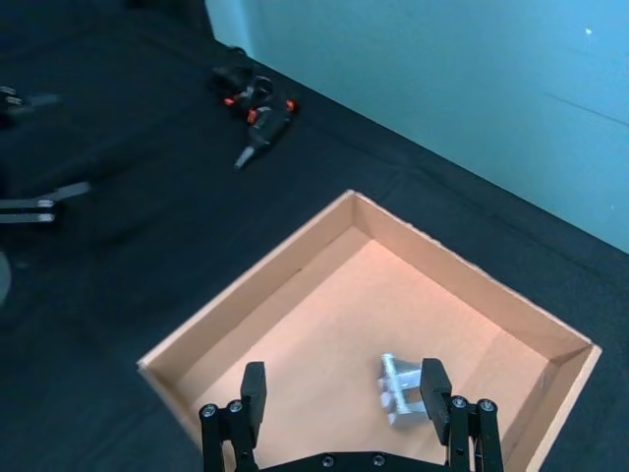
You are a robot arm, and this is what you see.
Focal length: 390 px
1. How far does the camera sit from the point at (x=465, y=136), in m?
About 0.683 meters
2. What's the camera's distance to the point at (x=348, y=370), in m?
About 0.268 meters
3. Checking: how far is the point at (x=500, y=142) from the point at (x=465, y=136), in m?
About 0.063 meters
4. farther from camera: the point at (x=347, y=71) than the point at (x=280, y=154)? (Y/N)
Y
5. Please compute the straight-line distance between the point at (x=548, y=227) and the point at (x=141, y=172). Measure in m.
About 0.394 meters
